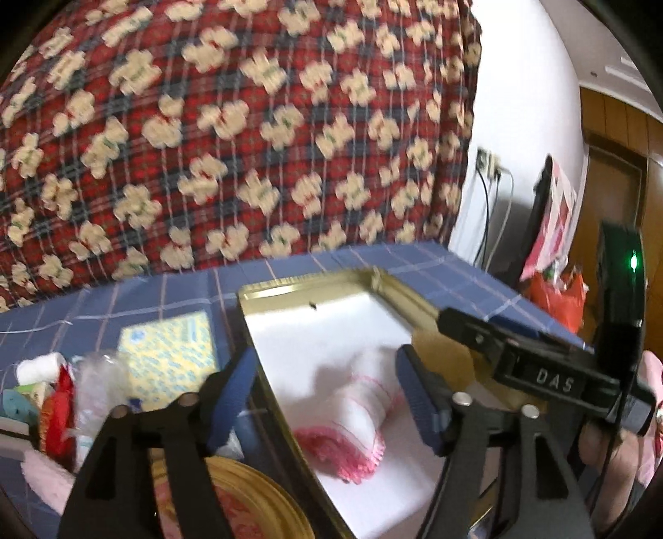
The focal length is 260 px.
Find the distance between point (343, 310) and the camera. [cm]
approx. 32.4 cm
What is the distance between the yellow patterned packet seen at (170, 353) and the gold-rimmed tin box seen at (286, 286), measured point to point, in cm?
approx. 15.9 cm
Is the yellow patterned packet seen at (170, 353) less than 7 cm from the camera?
nope
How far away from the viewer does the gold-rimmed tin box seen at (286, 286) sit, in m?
approx. 0.296 m
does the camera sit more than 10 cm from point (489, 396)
yep
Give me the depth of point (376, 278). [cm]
approx. 34.6 cm
